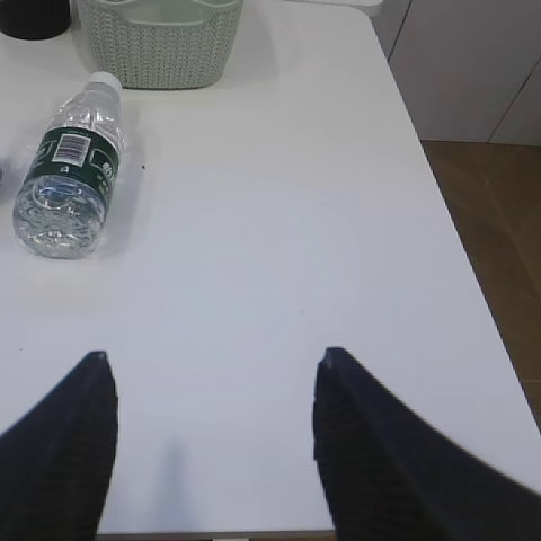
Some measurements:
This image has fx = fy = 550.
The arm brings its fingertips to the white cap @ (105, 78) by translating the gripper 0.085 meters to the left, 0.010 meters up and 0.398 meters forward.
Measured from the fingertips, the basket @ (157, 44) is 0.431 meters away.
